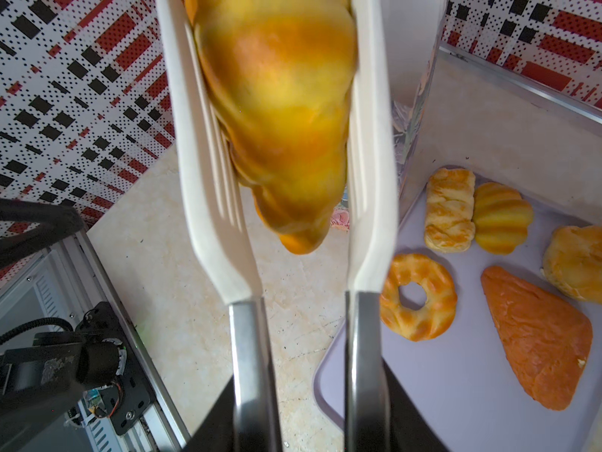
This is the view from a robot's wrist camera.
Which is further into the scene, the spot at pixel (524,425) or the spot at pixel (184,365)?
Between the spot at pixel (524,425) and the spot at pixel (184,365), the one lying at greater depth is the spot at pixel (184,365).

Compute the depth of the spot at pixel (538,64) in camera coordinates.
Along the camera's viewing axis, the spot at pixel (538,64) is 39.8 cm out.

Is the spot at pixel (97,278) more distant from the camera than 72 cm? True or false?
False.

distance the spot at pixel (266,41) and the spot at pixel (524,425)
The 3D distance between the spot at pixel (266,41) and the spot at pixel (524,425) comes to 42.7 cm.

